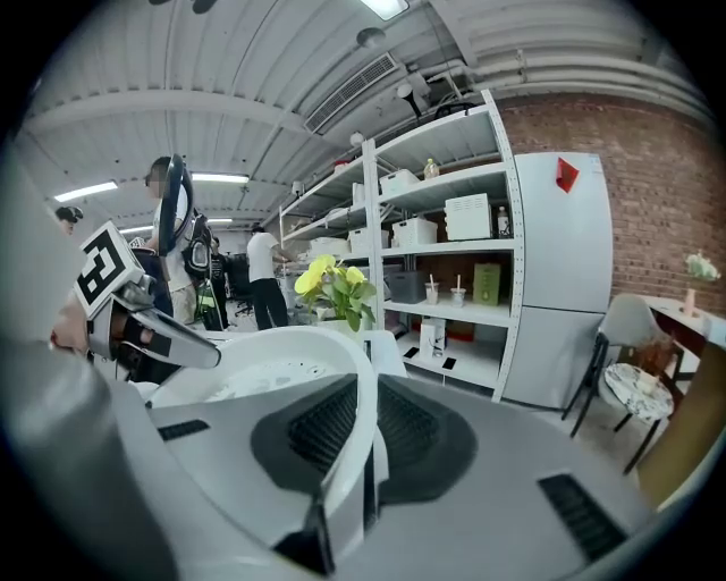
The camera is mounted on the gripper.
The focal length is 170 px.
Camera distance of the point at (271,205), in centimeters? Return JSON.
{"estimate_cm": 427.0}
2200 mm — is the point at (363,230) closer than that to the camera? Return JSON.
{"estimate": true}
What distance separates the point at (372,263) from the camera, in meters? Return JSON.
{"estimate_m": 1.356}
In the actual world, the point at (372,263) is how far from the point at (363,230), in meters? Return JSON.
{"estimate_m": 0.330}
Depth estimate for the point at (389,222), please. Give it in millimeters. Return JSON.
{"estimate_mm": 1887}
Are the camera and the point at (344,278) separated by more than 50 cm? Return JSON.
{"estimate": false}
